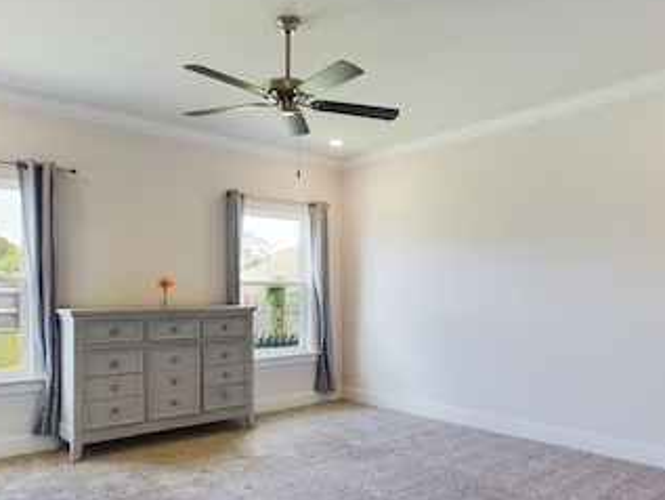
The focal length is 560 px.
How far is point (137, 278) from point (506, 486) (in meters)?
3.34

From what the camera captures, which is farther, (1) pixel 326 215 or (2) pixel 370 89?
(1) pixel 326 215

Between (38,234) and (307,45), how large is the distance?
246 centimetres

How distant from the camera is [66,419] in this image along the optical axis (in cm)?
421

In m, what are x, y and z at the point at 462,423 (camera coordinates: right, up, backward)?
(1.18, -1.57, -5.01)

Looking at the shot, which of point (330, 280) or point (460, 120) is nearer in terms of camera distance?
point (460, 120)

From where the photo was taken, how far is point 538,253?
4.57 meters

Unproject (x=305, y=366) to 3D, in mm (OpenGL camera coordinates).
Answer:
(-284, -1250, -5963)

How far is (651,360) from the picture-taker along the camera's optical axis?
388 centimetres

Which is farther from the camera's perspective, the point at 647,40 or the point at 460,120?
the point at 460,120

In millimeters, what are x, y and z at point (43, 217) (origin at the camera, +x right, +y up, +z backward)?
(-2161, 233, -4282)

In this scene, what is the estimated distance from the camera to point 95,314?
13.6 ft

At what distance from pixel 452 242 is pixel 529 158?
1.03 m

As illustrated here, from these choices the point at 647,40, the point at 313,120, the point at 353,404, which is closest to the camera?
the point at 647,40

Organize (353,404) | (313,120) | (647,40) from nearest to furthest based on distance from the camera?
(647,40)
(313,120)
(353,404)

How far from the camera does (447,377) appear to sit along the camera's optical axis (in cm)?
520

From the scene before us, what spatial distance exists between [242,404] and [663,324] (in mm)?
3372

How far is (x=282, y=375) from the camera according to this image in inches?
228

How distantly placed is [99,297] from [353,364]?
2.78 m

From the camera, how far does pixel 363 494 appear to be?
10.8ft

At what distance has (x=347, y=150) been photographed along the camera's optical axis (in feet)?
19.7

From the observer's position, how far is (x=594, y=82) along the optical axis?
4.09 m

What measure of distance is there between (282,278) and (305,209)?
2.56ft
